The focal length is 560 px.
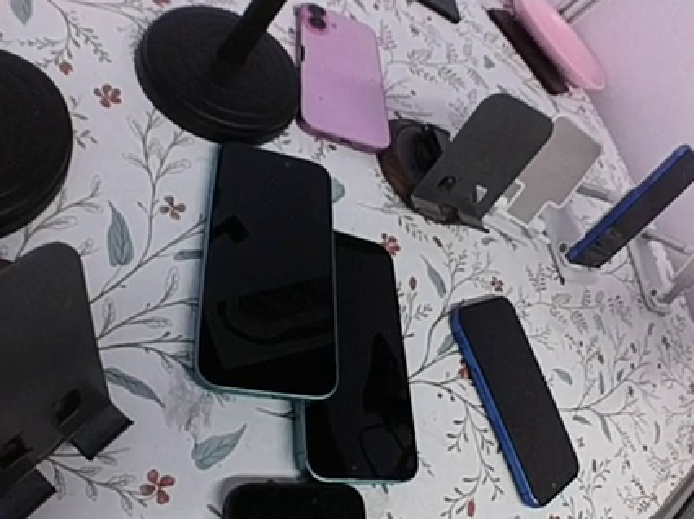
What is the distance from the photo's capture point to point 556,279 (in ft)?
1.548

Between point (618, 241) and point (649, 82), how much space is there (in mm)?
444

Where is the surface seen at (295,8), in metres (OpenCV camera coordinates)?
(-0.042, -0.207, 0.426)

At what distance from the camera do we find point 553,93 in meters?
0.678

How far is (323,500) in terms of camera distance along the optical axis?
243 millimetres

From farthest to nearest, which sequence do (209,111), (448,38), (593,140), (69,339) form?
(448,38) → (593,140) → (209,111) → (69,339)

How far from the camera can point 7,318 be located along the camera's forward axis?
0.452 ft

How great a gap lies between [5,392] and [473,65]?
0.547 metres

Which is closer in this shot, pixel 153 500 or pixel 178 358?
pixel 153 500

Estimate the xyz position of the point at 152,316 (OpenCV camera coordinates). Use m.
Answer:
(-0.091, 0.026, 0.247)

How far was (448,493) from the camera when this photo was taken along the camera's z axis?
298 millimetres

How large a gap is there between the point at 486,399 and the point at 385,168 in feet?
0.571

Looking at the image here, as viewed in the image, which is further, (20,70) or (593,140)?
(593,140)

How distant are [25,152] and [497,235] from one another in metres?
0.350

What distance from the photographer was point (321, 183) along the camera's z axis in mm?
328

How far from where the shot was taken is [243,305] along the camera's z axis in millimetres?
266

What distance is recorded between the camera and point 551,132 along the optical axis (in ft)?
1.174

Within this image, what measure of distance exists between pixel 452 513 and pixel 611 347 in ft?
0.913

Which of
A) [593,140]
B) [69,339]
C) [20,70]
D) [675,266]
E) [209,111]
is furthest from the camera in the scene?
[675,266]

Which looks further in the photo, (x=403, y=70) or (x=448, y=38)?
(x=448, y=38)

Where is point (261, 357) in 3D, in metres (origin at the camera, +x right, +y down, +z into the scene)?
(-0.040, 0.046, 0.256)

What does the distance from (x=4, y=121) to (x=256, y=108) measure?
151mm

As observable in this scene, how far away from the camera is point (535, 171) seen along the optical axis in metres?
0.412
